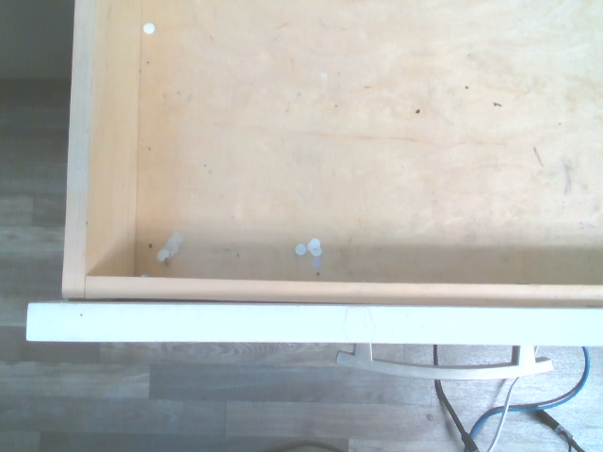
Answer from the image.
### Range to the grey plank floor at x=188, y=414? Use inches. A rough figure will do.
44 inches

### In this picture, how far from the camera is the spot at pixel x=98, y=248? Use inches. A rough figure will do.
13 inches

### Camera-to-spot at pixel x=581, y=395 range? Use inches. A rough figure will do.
43 inches

